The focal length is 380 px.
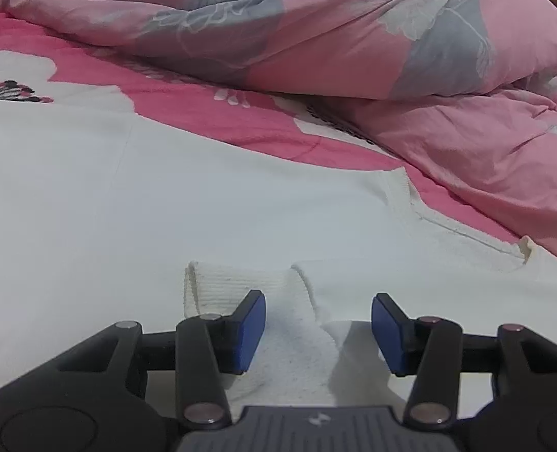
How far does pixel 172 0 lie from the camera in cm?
34.7

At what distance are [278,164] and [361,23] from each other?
0.20 m

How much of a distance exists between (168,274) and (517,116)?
47.2 cm

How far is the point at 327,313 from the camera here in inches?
6.22

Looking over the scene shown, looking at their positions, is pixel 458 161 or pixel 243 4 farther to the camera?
pixel 458 161

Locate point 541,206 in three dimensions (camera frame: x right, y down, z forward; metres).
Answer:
(0.291, -0.020, 0.356)

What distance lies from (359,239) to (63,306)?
166 millimetres

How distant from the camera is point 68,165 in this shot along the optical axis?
0.593ft

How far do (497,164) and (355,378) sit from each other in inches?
13.92

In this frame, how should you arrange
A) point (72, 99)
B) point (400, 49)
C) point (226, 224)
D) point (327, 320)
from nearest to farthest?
point (327, 320) → point (226, 224) → point (72, 99) → point (400, 49)

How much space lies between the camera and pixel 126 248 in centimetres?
15.6

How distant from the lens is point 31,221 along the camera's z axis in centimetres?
14.1

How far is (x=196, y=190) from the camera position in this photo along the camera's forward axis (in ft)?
0.68

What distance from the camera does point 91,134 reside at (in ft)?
0.69

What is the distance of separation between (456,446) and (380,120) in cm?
42.6

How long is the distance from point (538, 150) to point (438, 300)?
12.98 inches

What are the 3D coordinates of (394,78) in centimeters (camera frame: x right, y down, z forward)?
(12.6, -16.4, 38.9)

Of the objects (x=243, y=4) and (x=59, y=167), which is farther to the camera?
(x=243, y=4)

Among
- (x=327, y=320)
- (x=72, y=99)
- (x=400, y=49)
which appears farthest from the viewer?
(x=400, y=49)

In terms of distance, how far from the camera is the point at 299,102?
0.43 metres

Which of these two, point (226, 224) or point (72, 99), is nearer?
point (226, 224)

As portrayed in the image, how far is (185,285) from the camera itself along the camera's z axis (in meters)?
0.15

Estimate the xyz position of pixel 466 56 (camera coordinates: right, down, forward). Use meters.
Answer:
(0.217, -0.199, 0.380)
